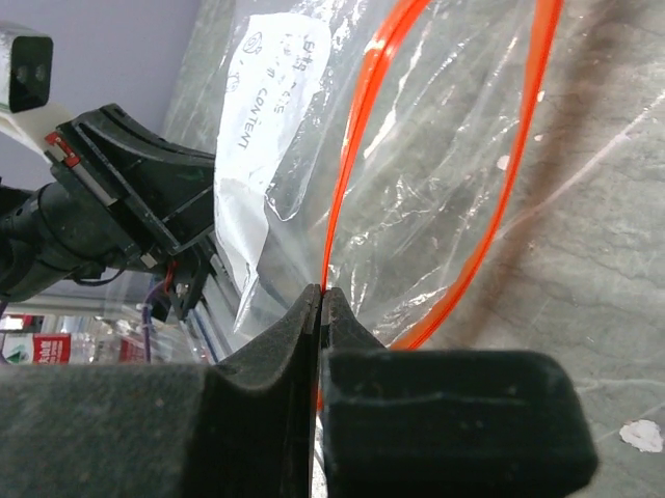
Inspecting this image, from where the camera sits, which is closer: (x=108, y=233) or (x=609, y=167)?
(x=609, y=167)

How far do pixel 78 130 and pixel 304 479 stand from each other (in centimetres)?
24.1

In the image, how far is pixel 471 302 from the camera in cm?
17.2

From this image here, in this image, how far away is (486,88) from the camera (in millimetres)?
184

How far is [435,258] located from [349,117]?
11.9cm

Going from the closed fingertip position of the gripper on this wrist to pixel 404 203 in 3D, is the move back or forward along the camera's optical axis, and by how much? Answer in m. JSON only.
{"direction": "forward", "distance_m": 0.061}

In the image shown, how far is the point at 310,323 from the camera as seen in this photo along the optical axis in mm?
107

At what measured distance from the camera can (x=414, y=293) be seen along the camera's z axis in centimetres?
19.6

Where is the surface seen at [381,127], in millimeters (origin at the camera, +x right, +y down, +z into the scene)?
(24, -69, 236)

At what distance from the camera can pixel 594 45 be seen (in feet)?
0.496

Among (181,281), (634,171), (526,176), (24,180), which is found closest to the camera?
(634,171)

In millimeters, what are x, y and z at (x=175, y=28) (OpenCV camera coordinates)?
(-250, -330, 613)

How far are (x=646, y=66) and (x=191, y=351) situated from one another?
382 millimetres

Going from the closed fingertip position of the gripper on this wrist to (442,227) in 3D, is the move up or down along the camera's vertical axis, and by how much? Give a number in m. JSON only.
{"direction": "up", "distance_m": 0.025}

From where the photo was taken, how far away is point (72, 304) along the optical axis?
2.329 ft

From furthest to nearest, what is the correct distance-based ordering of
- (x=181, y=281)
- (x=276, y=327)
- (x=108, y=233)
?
(x=181, y=281) > (x=108, y=233) > (x=276, y=327)

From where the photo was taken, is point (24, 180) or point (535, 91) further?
point (24, 180)

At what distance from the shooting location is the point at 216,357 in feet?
1.127

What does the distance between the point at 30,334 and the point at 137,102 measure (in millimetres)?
419

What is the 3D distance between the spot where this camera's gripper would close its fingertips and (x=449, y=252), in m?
0.065

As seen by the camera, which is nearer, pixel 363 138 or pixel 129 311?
pixel 363 138

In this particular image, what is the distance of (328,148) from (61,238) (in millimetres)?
182

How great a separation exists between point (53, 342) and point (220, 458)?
2.653 ft

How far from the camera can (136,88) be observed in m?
0.620

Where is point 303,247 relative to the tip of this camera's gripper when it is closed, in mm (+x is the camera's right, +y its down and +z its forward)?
(-21, -16, 126)

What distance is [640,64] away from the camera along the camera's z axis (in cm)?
13.8

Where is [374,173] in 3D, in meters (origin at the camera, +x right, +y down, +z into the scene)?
(0.020, -0.041, 0.233)
